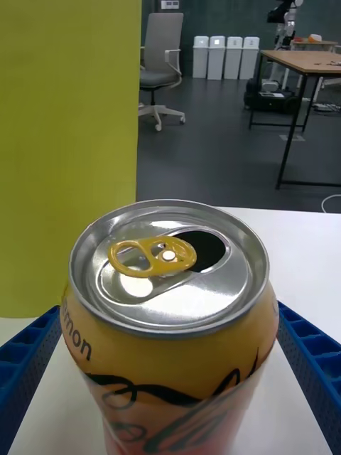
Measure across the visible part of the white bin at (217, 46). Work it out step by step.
Real size ≈ 22.8 cm
Edges: (209, 57), (223, 58)
Apparent size = sqrt((223 - 209)^2 + (58 - 57)^2) = 14 px
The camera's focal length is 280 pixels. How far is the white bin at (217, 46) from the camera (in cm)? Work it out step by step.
Depth = focal length * real size / apparent size = 280 * 22.8 / 14 = 456.0 cm
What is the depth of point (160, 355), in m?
0.060
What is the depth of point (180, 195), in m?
1.737
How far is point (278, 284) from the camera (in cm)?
22.5
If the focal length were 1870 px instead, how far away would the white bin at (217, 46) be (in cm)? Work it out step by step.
Depth = focal length * real size / apparent size = 1870 * 22.8 / 14 = 3045.4 cm
